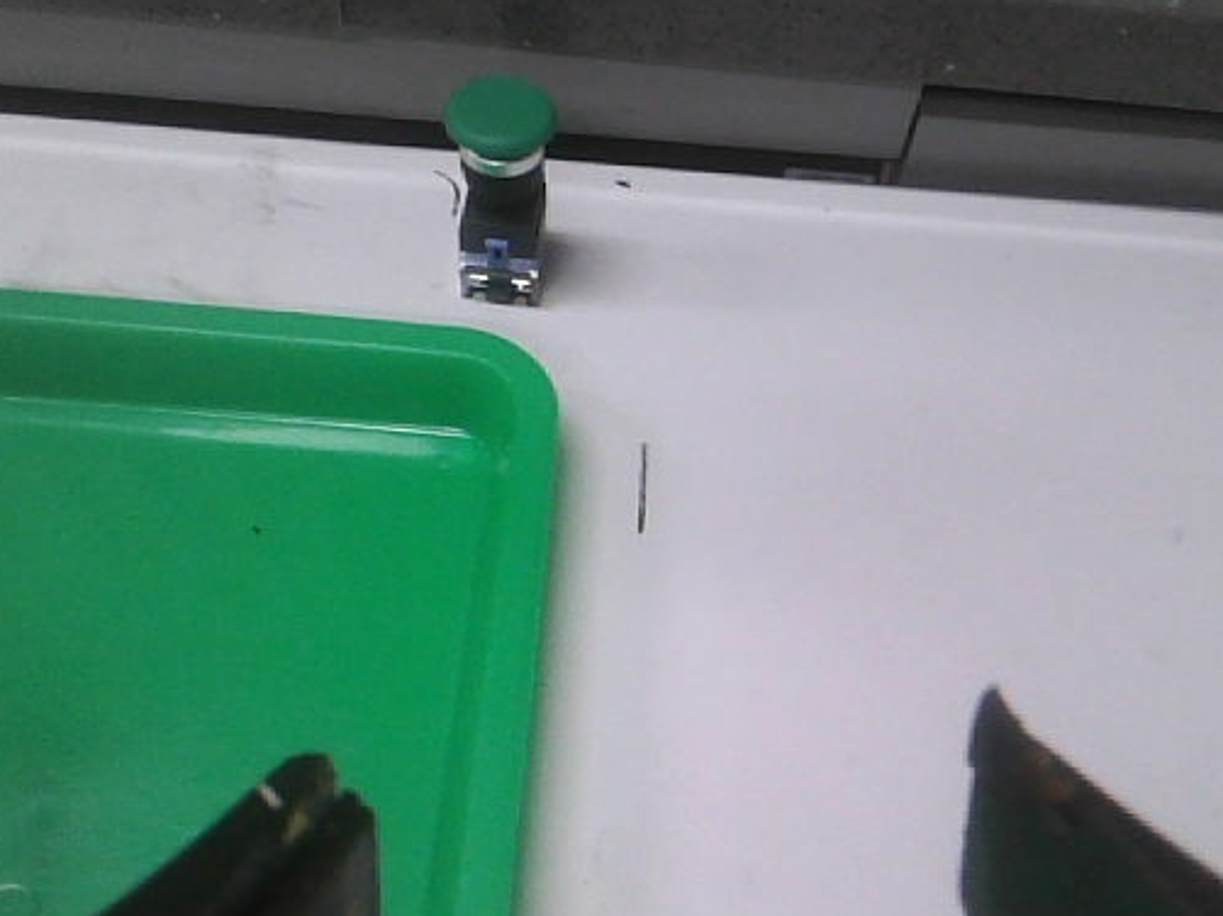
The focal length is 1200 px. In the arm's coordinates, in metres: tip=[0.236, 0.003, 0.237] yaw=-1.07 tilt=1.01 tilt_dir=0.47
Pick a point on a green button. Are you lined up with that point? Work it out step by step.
Green button: pixel (503, 118)
Where the gripper would land if it went straight down: below the image
Gap right in the image: about -0.041 m
Gap up in the image: about 0.302 m
Image right, in the arm's axes = (cos(yaw), sin(yaw)) = (cos(-1.07), sin(-1.07)) = (0.480, -0.877)
Image up, in the arm's axes = (-sin(yaw), cos(yaw)) = (0.877, 0.480)
Move = gap right * image right + gap up * image up = -0.041 * (0.480, -0.877) + 0.302 * (0.877, 0.480) = (0.245, 0.181) m
Target = tip + move = (0.236, 0.003) + (0.245, 0.181) = (0.481, 0.184) m
Distance to move = sqrt(0.245^2 + 0.181^2) = 0.305 m
Lined up (within 0.02 m)? 0.305 >= 0.02, so no
